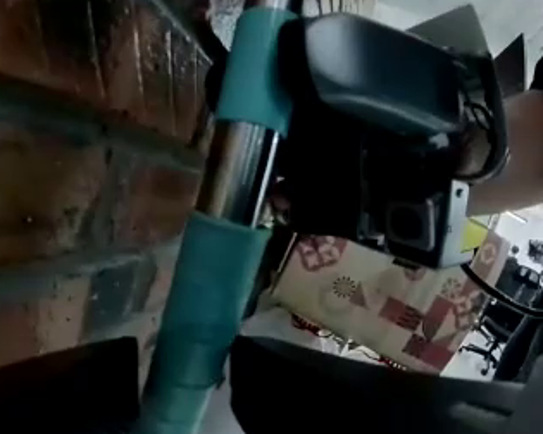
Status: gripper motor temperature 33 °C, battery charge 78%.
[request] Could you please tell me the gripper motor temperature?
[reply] 33 °C
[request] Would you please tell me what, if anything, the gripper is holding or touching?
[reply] The dark jaws are around a metal pole with teal wrapping, though it's not clear whether they are touching it.
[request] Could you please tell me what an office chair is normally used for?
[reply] It is normally used for sitting on while working at a desk.
[request] Is the teal sleeve near (188, 340) less than 59 mm out from the lens? Return a boolean.
[reply] False
[request] How far is the spot at (114, 124) from me, looking through this camera, in mm? Digits only.
[reply] 82
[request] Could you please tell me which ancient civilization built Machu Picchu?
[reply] The Inca
[request] Quick one: depth of the spot at (95, 150), in mm? Digits only.
[reply] 78
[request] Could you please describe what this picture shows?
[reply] A tilted close-up shows a shiny metal pole partly wrapped in teal material beside a brick wall, with a dark device, a patterned cloth and an office chair in the background.
